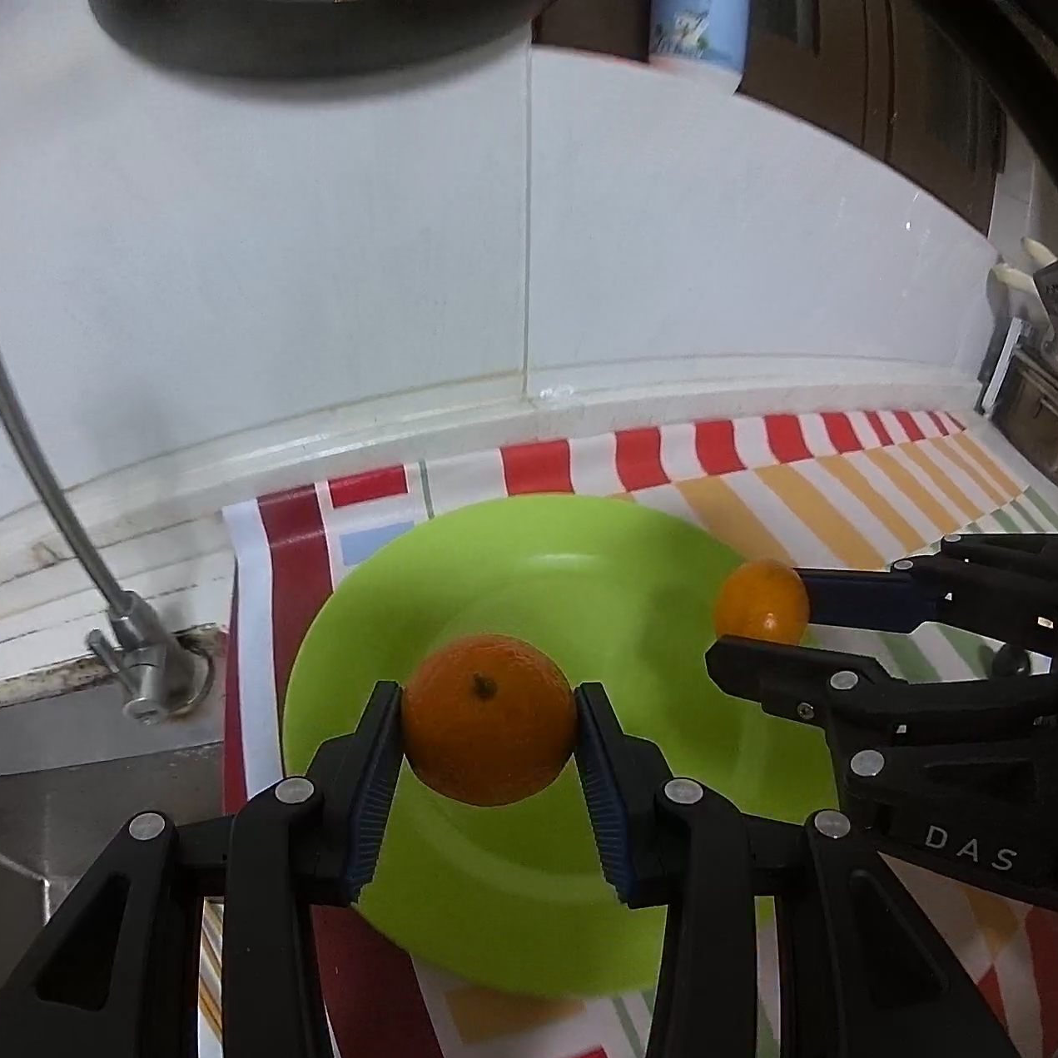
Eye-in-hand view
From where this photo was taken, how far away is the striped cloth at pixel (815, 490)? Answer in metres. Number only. 0.299
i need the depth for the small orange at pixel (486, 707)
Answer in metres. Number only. 0.097
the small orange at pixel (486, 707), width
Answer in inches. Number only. 1.5
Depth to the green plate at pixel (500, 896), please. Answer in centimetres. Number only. 13.6
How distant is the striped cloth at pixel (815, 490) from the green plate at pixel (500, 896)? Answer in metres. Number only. 0.317
